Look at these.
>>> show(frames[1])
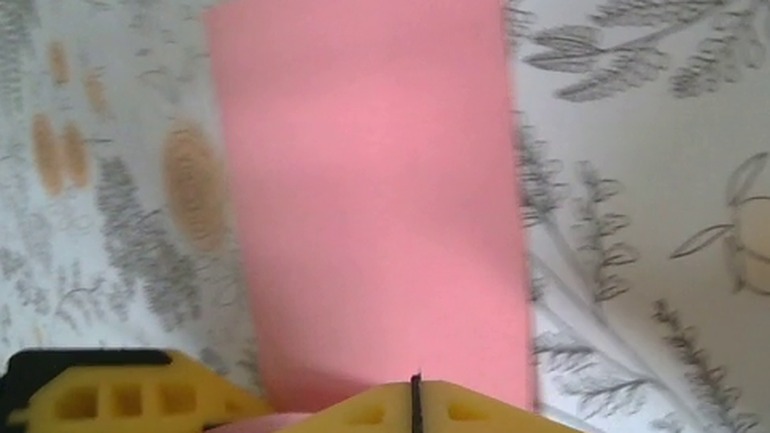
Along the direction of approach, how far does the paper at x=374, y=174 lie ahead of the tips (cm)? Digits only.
5.2
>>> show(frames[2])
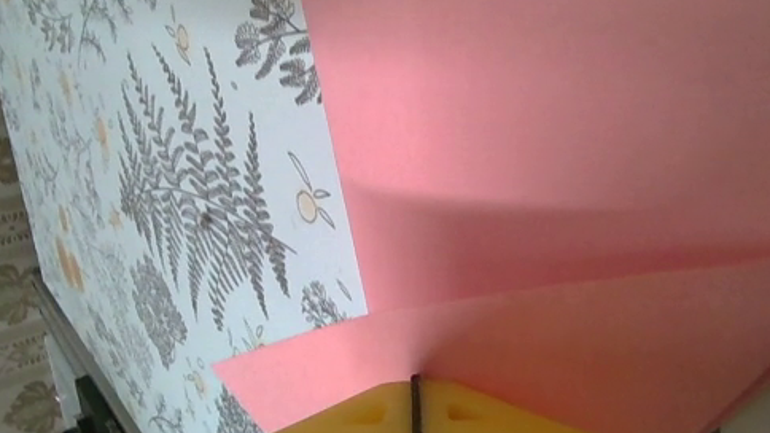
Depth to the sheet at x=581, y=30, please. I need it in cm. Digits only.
7.9
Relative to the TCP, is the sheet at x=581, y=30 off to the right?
Yep.
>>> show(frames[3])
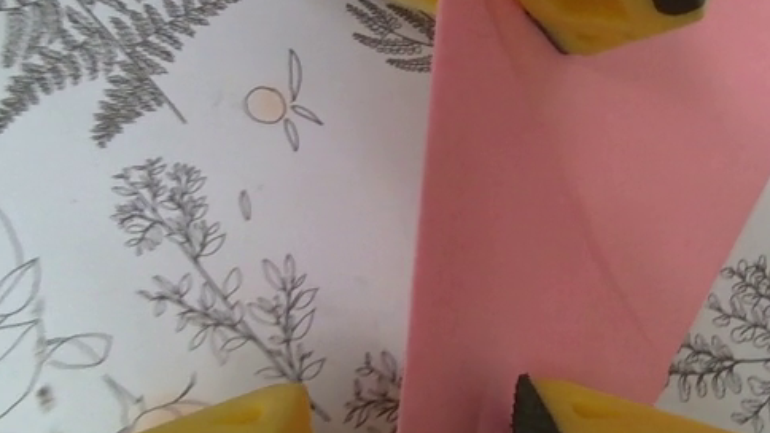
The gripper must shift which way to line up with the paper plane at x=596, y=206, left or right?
right
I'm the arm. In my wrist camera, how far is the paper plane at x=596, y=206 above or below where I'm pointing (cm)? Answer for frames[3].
up: 1.4
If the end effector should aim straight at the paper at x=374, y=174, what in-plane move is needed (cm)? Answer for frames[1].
left: 0.8, up: 1.5
